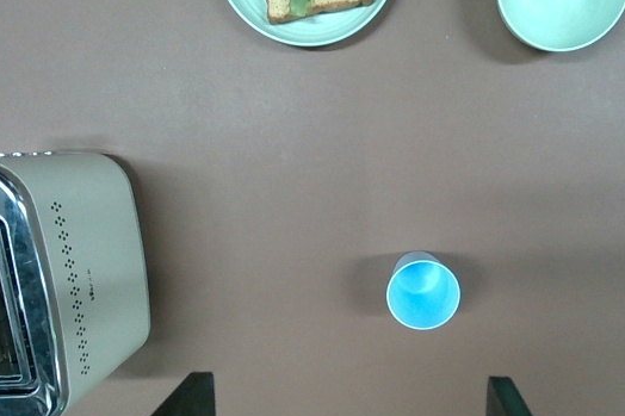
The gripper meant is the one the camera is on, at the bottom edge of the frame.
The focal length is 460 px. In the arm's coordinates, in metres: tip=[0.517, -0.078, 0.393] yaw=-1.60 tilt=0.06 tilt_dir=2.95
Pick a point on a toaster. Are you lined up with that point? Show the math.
Toaster: pixel (67, 268)
Going straight down, the gripper lands at: (375, 229)
Error right in the picture ≈ -0.278 m
Error up in the picture ≈ -0.010 m
Picture right, in the arm's axes = (cos(yaw), sin(yaw)) = (cos(-1.60), sin(-1.60)) = (-0.029, -1.000)
Picture up, in the arm's axes = (-sin(yaw), cos(yaw)) = (1.000, -0.029)
Move = error right · picture right + error up · picture up = -0.278 · (-0.029, -1.000) + (-0.010) · (1.000, -0.029) = (-0.002, 0.278) m
Goal = tip + move = (0.517, -0.078) + (-0.002, 0.278) = (0.515, 0.200) m
Distance to move = √((-0.002)² + 0.278²) = 0.278 m
Lined up (within 0.02 m)? 0.278 ≥ 0.02, so no
